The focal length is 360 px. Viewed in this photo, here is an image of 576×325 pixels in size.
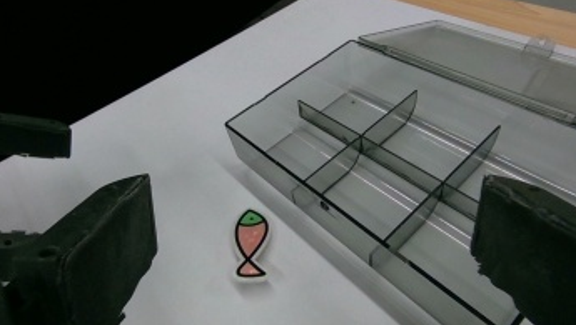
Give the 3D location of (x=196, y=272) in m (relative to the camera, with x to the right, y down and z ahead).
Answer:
(-0.055, 0.066, 0.216)

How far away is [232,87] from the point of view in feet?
1.114

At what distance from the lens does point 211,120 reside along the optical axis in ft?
1.022

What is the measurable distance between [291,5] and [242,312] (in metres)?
0.359

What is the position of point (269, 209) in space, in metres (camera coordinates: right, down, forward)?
(-0.012, 0.031, 0.239)

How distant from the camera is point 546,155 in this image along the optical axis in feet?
0.712

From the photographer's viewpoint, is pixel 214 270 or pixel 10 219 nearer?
pixel 214 270

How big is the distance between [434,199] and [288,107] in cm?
11.9

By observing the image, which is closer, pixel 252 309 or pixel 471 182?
pixel 252 309

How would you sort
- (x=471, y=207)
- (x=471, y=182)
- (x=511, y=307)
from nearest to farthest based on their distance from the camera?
1. (x=511, y=307)
2. (x=471, y=207)
3. (x=471, y=182)

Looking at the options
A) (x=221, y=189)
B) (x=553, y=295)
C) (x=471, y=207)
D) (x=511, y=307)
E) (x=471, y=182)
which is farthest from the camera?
(x=221, y=189)

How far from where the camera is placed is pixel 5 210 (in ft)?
0.902

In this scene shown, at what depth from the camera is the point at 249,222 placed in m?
0.228

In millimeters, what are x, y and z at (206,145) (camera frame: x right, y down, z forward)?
(-66, -13, 291)

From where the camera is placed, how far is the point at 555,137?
20.7 centimetres

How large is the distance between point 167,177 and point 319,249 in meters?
0.131

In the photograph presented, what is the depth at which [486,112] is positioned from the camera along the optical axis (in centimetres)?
23.0

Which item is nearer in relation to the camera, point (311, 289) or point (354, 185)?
point (311, 289)

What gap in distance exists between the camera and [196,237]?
0.764ft

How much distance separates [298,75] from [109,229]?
205 millimetres

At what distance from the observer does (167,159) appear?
287 millimetres

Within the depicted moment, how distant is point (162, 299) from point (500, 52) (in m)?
0.319

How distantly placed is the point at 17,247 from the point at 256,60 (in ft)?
0.891
